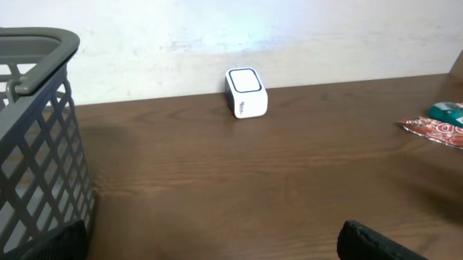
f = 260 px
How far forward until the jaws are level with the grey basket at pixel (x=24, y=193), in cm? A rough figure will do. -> 10 cm
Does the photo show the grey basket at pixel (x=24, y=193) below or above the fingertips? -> above
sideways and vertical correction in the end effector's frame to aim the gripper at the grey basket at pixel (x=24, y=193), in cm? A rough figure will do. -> left by 15 cm, down by 6 cm
